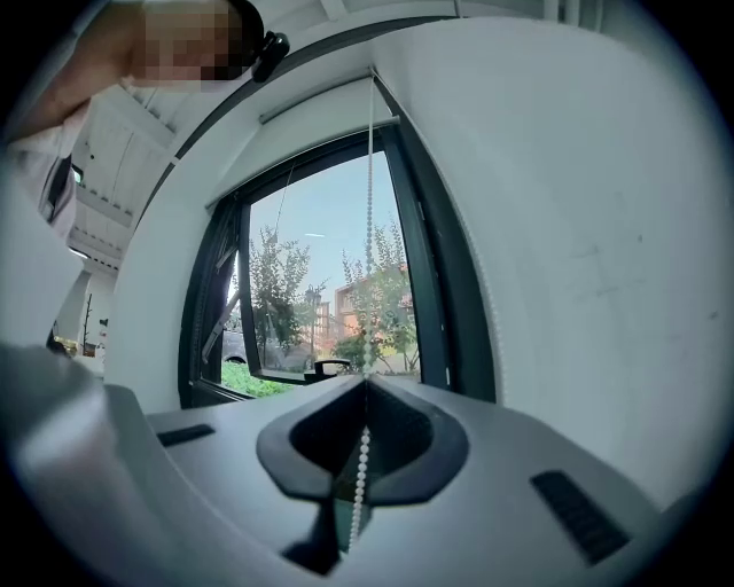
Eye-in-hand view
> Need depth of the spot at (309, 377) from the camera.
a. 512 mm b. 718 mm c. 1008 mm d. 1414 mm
a
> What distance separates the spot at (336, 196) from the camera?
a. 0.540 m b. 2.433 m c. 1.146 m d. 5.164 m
a
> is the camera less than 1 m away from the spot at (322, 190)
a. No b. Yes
b
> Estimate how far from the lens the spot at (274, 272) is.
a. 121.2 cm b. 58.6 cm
b
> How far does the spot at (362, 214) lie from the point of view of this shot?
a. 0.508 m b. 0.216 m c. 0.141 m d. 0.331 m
a
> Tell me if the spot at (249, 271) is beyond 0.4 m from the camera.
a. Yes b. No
a
